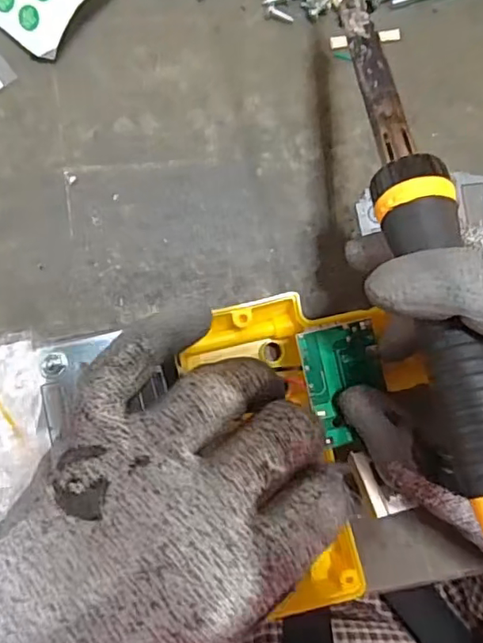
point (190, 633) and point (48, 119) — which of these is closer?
point (190, 633)

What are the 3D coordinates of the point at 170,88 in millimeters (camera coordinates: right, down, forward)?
(-32, -106, 247)

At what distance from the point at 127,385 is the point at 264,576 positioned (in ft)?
0.212

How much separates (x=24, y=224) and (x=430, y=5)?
220 mm

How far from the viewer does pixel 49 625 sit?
15.3 centimetres

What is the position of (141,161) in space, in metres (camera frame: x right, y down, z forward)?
(-0.045, -0.071, 0.244)

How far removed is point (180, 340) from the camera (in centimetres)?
16.8

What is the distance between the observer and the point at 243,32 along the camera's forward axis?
254 millimetres

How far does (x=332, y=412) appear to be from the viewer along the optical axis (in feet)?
0.720

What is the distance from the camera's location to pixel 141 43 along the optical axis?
9.67 inches

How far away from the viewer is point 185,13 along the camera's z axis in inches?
9.83

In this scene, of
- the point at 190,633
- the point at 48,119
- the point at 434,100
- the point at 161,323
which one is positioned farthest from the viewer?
the point at 434,100

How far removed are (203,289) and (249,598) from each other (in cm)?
13.0

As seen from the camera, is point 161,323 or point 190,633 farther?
point 161,323

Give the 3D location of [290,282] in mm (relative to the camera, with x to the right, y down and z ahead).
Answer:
(22, -18, 252)

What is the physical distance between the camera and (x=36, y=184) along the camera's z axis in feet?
0.766

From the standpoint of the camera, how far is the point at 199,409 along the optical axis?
0.514 feet

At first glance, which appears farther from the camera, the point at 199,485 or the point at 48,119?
the point at 48,119

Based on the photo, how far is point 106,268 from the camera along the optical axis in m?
0.239

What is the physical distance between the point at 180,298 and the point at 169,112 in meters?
0.085

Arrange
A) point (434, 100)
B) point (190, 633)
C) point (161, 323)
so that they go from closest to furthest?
point (190, 633)
point (161, 323)
point (434, 100)

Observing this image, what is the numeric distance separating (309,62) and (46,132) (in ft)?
0.413

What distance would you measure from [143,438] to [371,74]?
149 mm
